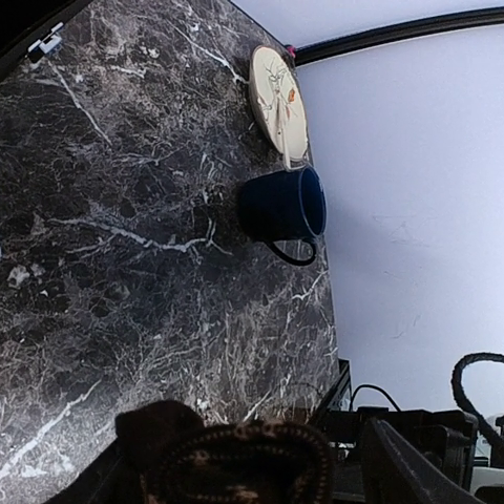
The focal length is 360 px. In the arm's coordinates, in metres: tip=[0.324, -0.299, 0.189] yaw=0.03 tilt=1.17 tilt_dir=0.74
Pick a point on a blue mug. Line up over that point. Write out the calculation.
Blue mug: at (282, 204)
Where the gripper would land: (1, 375)
Offset right in the picture ≈ 0.265 m
Offset up in the picture ≈ 0.175 m
Picture right, in the arm's axes = (cos(yaw), sin(yaw)) = (cos(0.03), sin(0.03)) = (1.000, 0.030)
Picture up, in the arm's axes = (-sin(yaw), cos(yaw)) = (-0.030, 1.000)
Move = offset right × picture right + offset up × picture up = 0.265 × (1.000, 0.030) + 0.175 × (-0.030, 1.000) = (0.260, 0.183) m
New position = tip + move = (0.324, -0.299) + (0.260, 0.183) = (0.584, -0.116) m
Length of the move = √(0.260² + 0.183²) = 0.318 m
Lined up before the move (within 0.02 m)? 0.318 ≥ 0.02, so no
